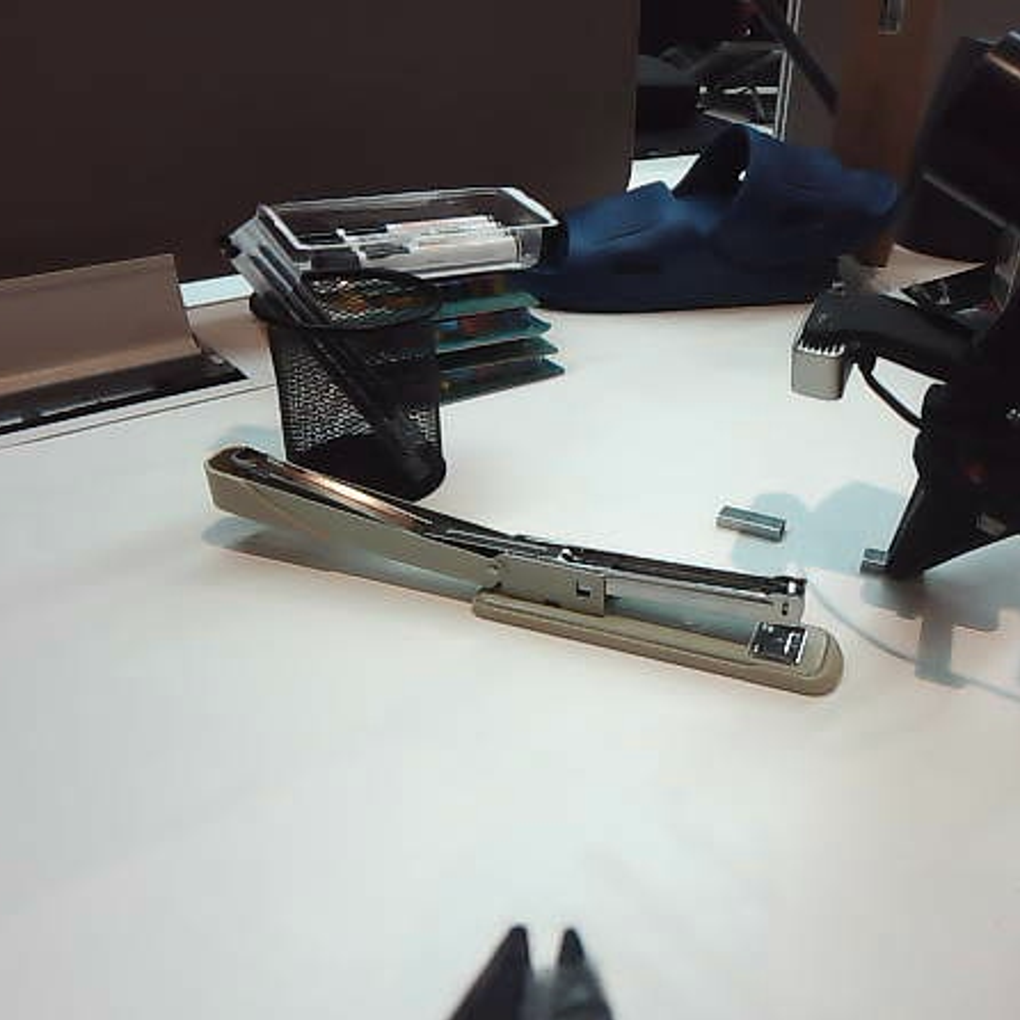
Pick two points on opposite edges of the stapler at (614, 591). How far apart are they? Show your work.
True span ≈ 28.8 cm
Endpoints: (213, 497), (836, 644)
Span in the image = sqrt((836 - 213)^2 + (644 - 497)^2) = 640 px
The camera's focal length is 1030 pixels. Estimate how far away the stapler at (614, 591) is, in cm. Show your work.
Depth = focal length * true span / span in the image = 1030 * 28.8 / 640 = 46.4 cm
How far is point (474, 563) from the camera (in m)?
0.452
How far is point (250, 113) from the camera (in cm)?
70.4
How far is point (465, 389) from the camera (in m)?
0.656
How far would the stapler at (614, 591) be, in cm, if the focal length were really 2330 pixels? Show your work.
Depth = focal length * true span / span in the image = 2330 * 28.8 / 640 = 104.8 cm
